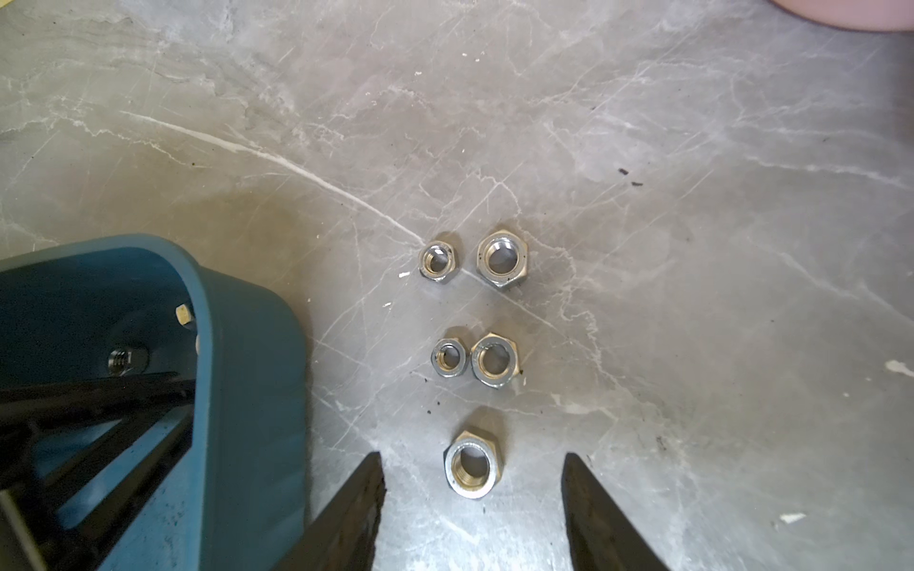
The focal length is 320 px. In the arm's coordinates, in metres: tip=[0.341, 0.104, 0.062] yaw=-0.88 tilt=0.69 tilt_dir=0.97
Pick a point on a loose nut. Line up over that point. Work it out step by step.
Loose nut: pixel (471, 467)
Going straight down, the gripper lands at: (495, 428)
Gap right in the image ≈ -0.011 m
Gap up in the image ≈ -0.015 m
Image right, in the arm's axes = (cos(yaw), sin(yaw)) = (cos(-0.88), sin(-0.88)) = (0.637, -0.771)
Image up, in the arm's axes = (-sin(yaw), cos(yaw)) = (0.771, 0.637)
Move = gap right × image right + gap up × image up = -0.011 × (0.637, -0.771) + (-0.015) × (0.771, 0.637) = (-0.019, -0.001) m
Target = tip + move = (0.341, 0.104) + (-0.019, -0.001) = (0.322, 0.103) m
Distance to move = √((-0.019)² + (-0.001)²) = 0.019 m
Lined up already (within 0.02 m)? 0.019 < 0.02, so yes
